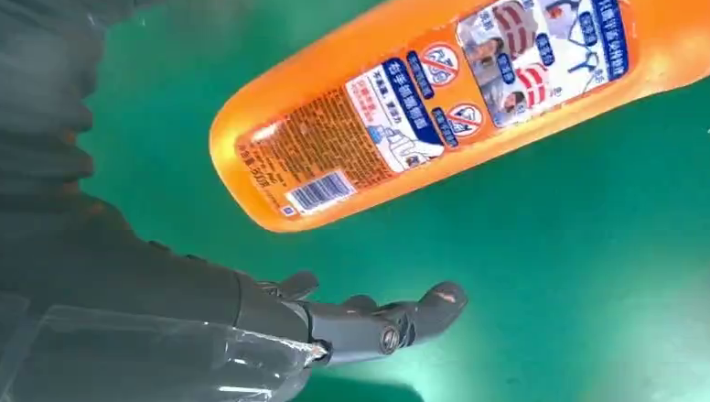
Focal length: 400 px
1. Estimate how far from the lens point 480,190 is.
9.7 inches
2. Please estimate how far point 653,164 lies from point 586,193.
1.5 inches
3. Report the depth value at point 653,164.
8.6 inches
4. Is distance camera to point 382,276 smaller than 20 inches? Return a boolean.
True
